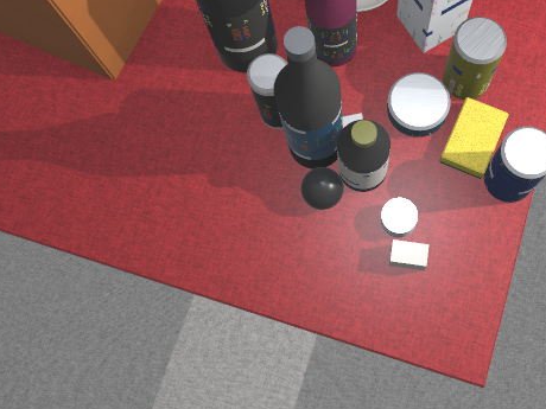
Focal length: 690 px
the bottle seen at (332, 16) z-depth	0.846 meters
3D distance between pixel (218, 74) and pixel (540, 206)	1.017 meters
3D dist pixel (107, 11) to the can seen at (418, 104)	0.427 meters
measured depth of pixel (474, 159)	0.894 meters
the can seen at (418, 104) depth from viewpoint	0.912 meters
